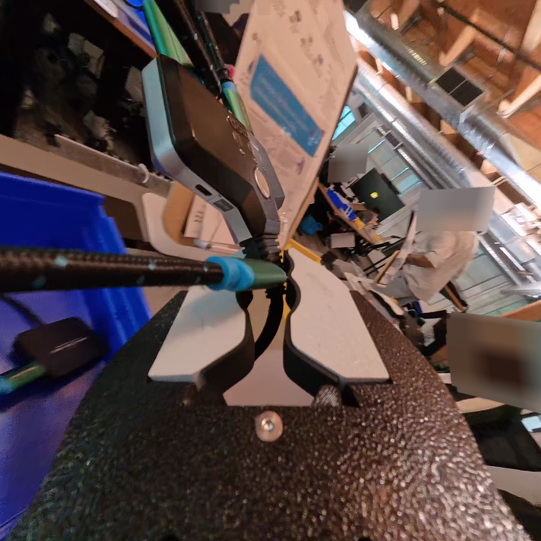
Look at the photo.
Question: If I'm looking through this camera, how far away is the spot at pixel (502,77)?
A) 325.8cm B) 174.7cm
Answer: A)

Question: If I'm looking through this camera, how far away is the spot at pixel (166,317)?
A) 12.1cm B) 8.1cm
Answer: B)

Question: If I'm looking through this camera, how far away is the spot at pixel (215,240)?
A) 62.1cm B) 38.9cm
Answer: B)

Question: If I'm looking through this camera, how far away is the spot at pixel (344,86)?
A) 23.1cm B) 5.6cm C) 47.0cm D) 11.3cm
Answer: C)

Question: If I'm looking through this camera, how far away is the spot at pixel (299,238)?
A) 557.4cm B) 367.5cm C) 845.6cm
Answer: B)

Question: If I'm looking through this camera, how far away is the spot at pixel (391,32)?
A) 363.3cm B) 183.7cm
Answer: A)

